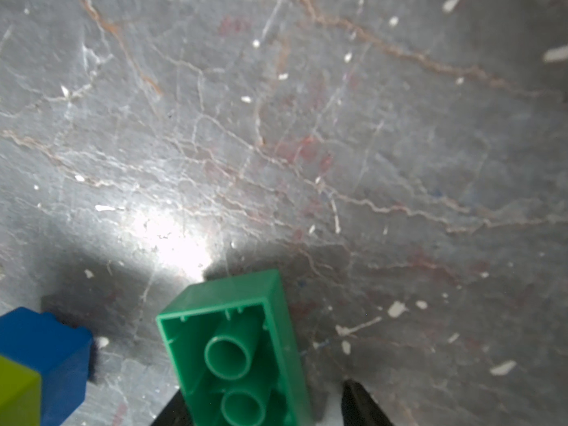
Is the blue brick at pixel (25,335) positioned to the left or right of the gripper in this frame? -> Left for the blue brick at pixel (25,335).
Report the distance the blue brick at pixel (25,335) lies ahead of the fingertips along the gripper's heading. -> Estimated 1.0 cm.
